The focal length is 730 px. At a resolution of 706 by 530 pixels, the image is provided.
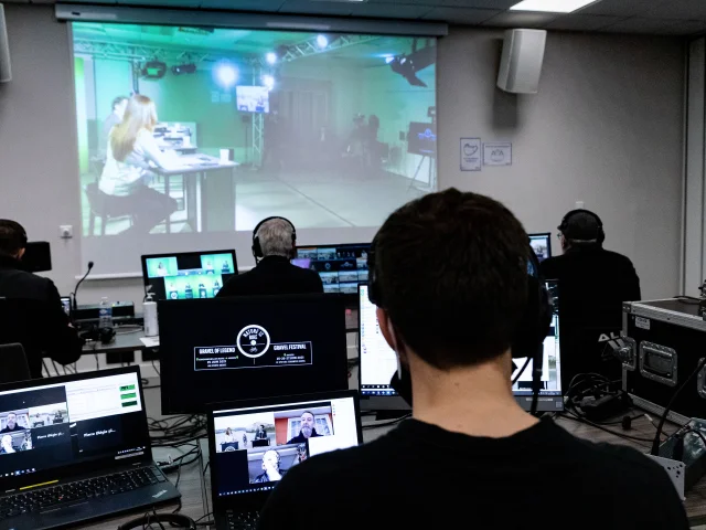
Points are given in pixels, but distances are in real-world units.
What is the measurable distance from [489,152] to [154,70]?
2785 millimetres

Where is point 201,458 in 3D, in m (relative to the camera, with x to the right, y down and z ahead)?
(-0.41, 0.53, 1.98)

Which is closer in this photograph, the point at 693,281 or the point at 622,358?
the point at 622,358

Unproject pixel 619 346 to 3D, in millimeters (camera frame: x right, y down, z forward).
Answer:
(860, 262, 2352)

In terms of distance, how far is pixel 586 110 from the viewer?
6.43 m

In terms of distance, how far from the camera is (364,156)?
19.5ft

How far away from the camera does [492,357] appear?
0.85 meters

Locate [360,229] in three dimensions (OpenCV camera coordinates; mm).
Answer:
(59, -296, 6004)

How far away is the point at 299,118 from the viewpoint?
5.70 meters

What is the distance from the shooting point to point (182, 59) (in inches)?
211

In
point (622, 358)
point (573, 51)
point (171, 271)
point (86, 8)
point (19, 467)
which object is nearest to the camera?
point (19, 467)

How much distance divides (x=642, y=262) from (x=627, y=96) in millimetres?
1521

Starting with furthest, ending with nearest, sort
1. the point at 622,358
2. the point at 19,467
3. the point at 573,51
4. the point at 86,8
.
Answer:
the point at 573,51
the point at 86,8
the point at 622,358
the point at 19,467

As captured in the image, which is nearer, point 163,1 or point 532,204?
point 163,1

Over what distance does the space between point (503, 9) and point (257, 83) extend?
6.31 ft

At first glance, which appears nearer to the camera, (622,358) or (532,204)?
(622,358)

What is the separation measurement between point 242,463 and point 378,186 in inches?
179

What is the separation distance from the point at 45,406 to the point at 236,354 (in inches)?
18.8

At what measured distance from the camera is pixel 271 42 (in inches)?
219

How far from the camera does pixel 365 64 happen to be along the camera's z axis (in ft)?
19.2

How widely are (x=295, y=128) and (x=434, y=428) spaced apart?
16.7 feet

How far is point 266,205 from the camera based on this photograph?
573cm

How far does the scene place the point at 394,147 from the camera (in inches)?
238
